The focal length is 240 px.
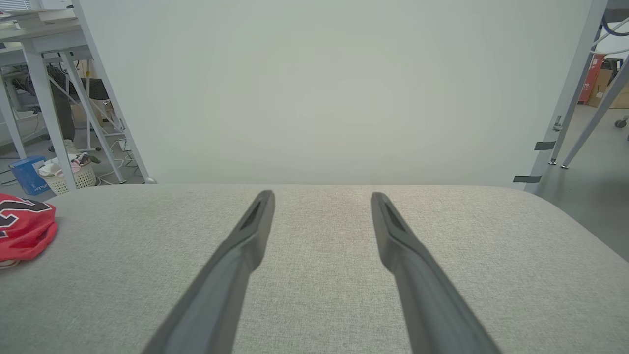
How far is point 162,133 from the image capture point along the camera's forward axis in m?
0.75

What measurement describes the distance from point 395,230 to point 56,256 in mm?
488

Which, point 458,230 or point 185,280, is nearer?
point 185,280

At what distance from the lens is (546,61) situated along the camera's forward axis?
1.596ft

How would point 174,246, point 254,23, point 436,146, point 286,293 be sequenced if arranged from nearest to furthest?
point 286,293
point 174,246
point 254,23
point 436,146

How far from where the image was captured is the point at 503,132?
1.883 feet

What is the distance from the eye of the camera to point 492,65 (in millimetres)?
510

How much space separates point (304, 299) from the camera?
0.845 feet

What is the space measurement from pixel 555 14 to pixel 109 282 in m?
0.87

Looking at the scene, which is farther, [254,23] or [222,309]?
[254,23]

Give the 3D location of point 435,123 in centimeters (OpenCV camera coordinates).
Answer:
(30.0, -13.1, 59.1)

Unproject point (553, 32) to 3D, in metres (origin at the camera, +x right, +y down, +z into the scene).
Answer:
(0.485, -0.291, 0.460)

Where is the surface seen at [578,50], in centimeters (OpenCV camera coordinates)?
(54.7, -25.9, 46.4)

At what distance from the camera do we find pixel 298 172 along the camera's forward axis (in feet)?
2.38

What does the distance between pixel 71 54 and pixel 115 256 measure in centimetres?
143.2

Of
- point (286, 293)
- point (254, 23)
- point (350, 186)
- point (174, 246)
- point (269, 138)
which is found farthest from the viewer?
point (269, 138)

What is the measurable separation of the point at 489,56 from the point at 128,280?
29.42 inches

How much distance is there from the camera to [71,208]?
1.528 feet

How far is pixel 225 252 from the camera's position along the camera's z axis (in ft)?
0.25

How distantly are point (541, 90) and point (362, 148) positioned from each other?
41.4 cm

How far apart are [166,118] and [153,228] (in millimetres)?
467

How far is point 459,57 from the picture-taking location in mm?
514

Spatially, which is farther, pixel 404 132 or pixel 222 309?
pixel 404 132
